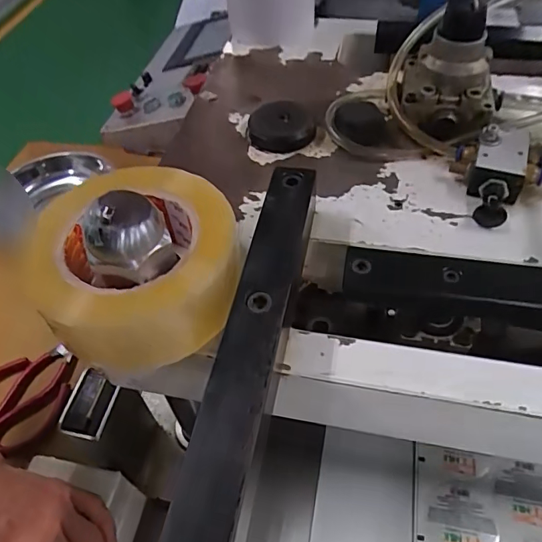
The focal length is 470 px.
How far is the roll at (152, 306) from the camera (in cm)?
29.9
